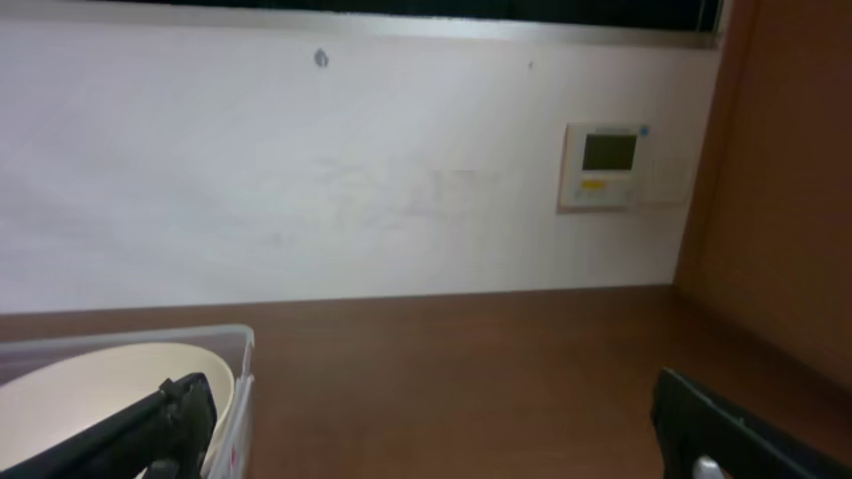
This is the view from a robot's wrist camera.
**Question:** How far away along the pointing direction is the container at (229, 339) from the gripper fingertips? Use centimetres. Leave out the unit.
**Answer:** 21.7

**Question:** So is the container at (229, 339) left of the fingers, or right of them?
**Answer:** left

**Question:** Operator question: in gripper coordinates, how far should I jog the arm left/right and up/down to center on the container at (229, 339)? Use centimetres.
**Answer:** left 16.1, then down 15.4

